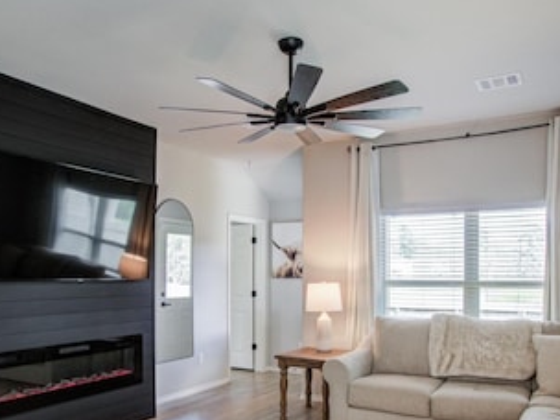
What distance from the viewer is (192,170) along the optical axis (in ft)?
20.2

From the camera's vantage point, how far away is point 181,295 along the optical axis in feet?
19.3

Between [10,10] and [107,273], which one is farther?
[107,273]

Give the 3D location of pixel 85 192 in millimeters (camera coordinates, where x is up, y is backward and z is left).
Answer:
(117, -4271, 1501)

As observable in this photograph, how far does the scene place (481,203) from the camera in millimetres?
5042

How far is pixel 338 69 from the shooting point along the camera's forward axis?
3791 mm

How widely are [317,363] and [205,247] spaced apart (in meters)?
2.21

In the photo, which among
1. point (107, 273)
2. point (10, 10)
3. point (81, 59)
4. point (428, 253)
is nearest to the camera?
point (10, 10)

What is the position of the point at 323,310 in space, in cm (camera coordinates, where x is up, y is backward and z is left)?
(-96, -509, -41)

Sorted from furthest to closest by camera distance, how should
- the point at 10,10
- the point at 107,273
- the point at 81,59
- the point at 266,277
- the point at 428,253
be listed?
1. the point at 266,277
2. the point at 428,253
3. the point at 107,273
4. the point at 81,59
5. the point at 10,10

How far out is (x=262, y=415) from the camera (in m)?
4.95

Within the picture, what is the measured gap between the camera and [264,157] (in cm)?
647

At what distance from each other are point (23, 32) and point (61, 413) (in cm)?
269

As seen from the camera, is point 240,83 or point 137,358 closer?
point 240,83

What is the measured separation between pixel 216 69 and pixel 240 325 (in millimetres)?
4458

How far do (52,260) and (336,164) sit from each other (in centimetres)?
291

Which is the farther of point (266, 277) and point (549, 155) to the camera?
point (266, 277)

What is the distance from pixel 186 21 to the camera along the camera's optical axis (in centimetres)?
312

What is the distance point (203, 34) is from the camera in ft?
10.7

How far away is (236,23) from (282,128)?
0.65m

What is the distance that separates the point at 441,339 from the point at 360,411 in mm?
896

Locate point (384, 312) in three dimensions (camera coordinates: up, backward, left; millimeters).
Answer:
(-1038, -5382, -1042)

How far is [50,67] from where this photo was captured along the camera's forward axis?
3.81 m
